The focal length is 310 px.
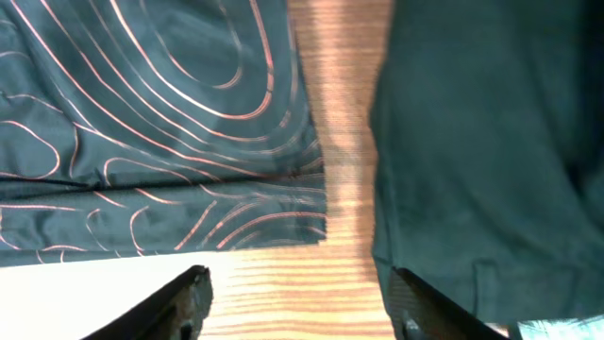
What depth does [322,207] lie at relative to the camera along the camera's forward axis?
0.20 metres

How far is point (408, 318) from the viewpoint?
81 millimetres

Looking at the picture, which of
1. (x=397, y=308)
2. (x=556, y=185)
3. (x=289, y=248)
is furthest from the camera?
(x=289, y=248)

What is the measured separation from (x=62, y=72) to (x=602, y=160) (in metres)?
0.29

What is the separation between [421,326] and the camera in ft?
0.24

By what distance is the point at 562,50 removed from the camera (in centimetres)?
12.9

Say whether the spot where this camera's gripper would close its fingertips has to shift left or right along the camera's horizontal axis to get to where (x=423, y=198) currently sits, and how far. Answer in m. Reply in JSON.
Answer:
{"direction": "right", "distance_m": 0.067}

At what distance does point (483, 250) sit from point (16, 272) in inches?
12.95

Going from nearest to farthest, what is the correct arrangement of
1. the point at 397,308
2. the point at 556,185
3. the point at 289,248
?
the point at 397,308, the point at 556,185, the point at 289,248

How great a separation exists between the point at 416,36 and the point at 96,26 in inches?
6.27

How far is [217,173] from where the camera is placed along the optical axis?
19.5 centimetres

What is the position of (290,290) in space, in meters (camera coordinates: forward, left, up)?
(0.233, 0.007, -0.093)

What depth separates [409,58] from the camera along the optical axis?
132mm

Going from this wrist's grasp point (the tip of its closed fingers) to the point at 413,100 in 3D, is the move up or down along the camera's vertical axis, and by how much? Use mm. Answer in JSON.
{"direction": "up", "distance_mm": 66}

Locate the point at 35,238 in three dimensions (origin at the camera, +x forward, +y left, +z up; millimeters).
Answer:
(209, 182, -48)

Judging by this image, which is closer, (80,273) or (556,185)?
(556,185)

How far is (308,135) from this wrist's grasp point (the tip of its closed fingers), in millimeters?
105

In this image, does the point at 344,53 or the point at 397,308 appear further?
the point at 344,53

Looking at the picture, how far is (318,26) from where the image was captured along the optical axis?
15.8cm

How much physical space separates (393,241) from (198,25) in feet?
0.54

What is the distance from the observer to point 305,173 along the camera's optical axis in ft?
0.64

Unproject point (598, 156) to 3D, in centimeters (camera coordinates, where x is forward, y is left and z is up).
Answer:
(15.2, -15.0, 0.6)

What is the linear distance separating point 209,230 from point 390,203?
0.391 ft

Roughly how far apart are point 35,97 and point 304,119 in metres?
0.15

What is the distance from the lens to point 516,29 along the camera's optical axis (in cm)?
12.5

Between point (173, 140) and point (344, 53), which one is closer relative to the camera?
point (344, 53)

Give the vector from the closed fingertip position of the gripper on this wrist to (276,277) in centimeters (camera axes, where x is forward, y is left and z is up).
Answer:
(13.4, 1.6, -4.6)
